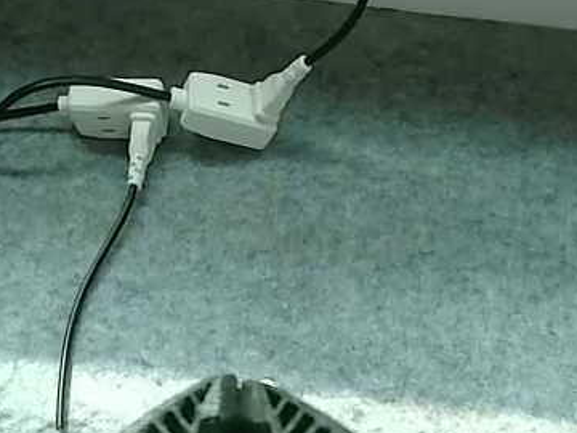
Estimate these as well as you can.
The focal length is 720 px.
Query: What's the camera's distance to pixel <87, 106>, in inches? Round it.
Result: 15 inches
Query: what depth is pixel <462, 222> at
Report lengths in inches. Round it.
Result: 15 inches
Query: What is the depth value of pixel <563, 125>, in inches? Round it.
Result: 16 inches
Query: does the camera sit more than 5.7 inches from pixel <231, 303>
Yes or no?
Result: yes
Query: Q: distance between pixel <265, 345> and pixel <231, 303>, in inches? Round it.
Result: 1 inch
